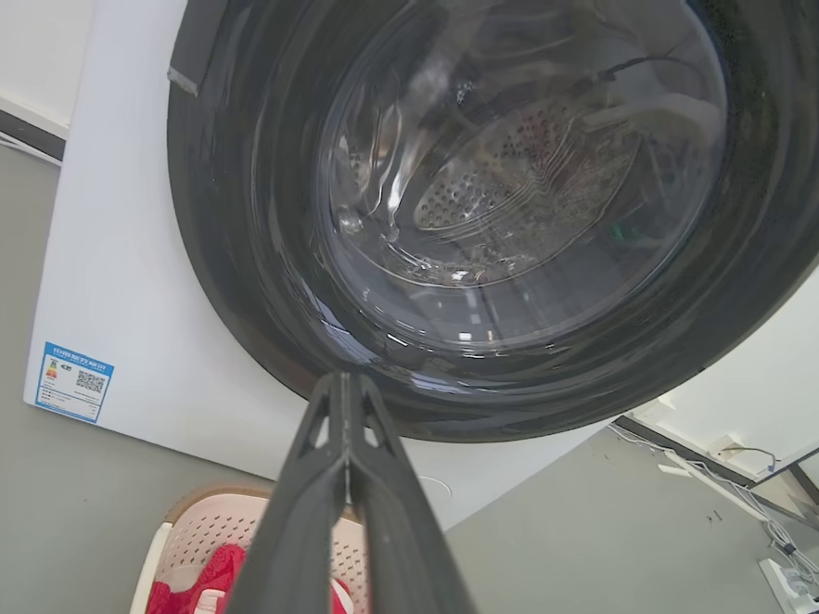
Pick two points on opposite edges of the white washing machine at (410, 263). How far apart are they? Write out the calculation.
Real size: about 60.7 cm
Endpoints: (44, 263), (815, 263)
Apparent size = 815 - 44 = 771 px
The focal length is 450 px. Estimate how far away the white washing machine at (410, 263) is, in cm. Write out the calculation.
Depth = focal length * real size / apparent size = 450 * 60.7 / 771 = 35.4 cm
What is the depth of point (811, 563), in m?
1.14
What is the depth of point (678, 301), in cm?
36.8
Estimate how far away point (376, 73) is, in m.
0.29
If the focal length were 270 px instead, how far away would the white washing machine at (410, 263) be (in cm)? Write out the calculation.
Depth = focal length * real size / apparent size = 270 * 60.7 / 771 = 21.3 cm
